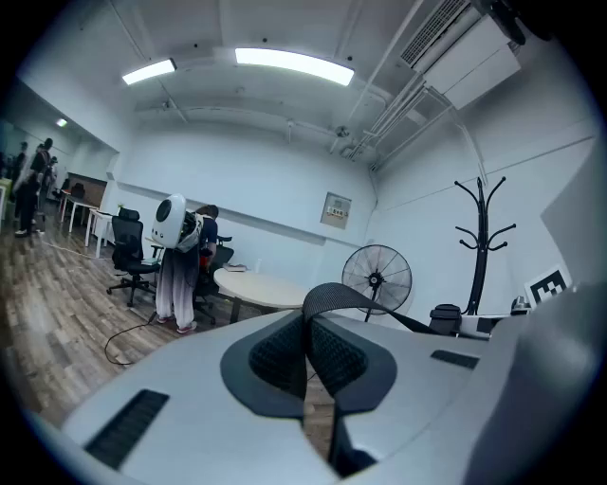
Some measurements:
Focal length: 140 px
(1) What's the camera-distance offset of the surface at (325, 155) beyond the surface at (208, 310) in cm? No need to be exact.
Solution: 57 cm.
(2) I'd like the distance from the camera to the surface at (418, 296). I need it in cm. No need to be exact.
Solution: 132 cm.
(3) How far does the camera sit from the surface at (237, 139) in cm? No need to be exact.
Solution: 242 cm.
(4) How far does the camera sit from the surface at (229, 306) in cm? No need to be exact.
Solution: 254 cm.
(5) the surface at (271, 255) further than 100 cm from cam
(yes/no)
Solution: Yes.
(6) How far away from the viewer does the surface at (320, 212) sit in cm? No need to be exact.
Solution: 266 cm.
